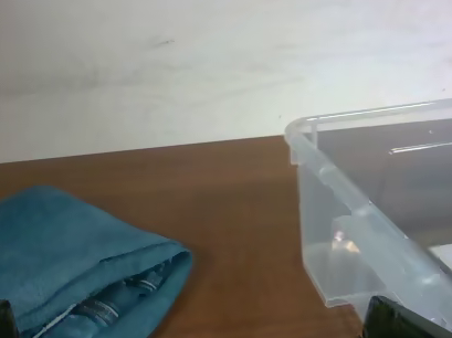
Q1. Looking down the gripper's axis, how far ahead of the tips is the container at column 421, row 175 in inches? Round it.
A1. 9 inches

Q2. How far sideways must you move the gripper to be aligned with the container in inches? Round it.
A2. Right by 8 inches

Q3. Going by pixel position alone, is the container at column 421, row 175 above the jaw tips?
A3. Yes

